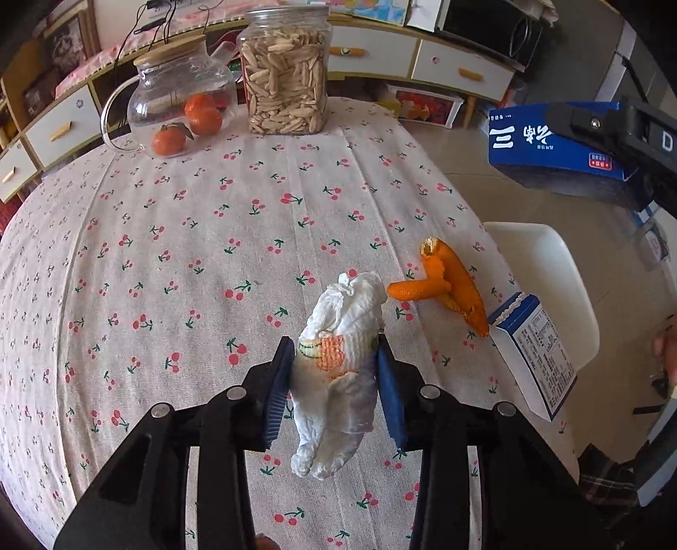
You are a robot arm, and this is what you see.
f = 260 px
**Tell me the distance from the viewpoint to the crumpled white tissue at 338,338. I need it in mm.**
106

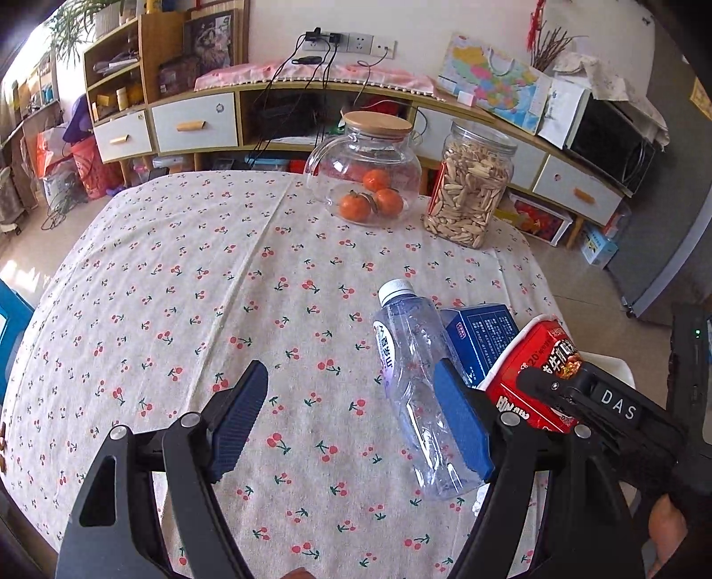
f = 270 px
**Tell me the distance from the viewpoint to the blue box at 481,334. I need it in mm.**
208

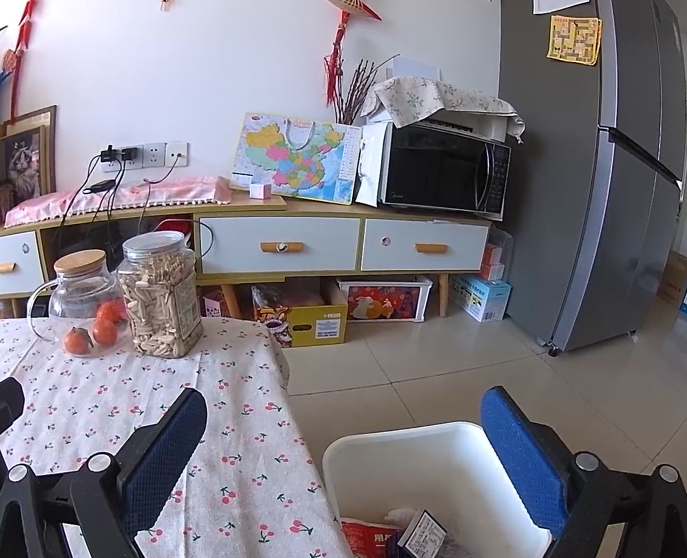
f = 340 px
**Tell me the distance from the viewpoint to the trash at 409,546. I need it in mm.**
325

